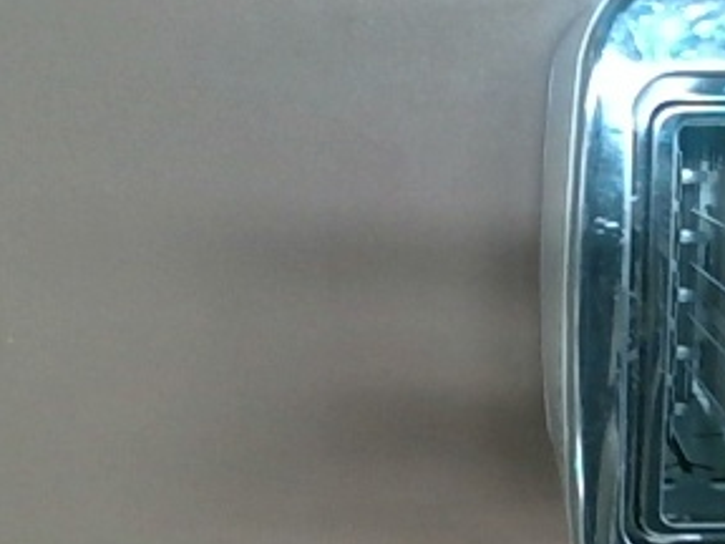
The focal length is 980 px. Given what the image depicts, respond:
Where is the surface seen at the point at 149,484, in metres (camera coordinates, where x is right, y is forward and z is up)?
(-0.115, 0.548, -0.117)

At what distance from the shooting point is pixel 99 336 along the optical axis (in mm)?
536

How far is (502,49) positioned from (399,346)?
0.161 m

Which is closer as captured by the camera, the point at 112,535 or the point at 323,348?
the point at 323,348

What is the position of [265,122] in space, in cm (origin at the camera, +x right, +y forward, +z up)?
(-4.7, 50.5, 7.5)

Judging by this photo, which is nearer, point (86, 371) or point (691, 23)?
point (691, 23)

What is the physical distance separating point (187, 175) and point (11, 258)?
0.105 metres

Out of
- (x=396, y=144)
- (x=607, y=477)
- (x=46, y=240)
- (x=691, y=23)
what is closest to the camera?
(x=691, y=23)

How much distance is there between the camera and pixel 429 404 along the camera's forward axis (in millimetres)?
520

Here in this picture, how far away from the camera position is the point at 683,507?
13.02 inches

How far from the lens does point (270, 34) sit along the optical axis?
1.628ft

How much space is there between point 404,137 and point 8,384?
25.1 cm

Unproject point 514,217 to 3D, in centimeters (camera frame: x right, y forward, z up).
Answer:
(7.9, 49.7, 2.8)

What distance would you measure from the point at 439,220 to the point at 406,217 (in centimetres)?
1.7

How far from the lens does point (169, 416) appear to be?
21.24 inches

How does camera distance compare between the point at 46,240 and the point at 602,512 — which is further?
the point at 46,240

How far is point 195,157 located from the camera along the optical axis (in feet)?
1.682

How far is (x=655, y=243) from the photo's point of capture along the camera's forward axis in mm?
312

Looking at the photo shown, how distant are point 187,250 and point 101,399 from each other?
0.096 m

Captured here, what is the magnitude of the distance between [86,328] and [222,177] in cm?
11.1

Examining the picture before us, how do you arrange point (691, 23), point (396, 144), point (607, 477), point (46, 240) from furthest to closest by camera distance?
point (46, 240) → point (396, 144) → point (607, 477) → point (691, 23)

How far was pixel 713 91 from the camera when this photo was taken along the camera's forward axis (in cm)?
30.1

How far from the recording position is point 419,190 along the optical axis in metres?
0.501
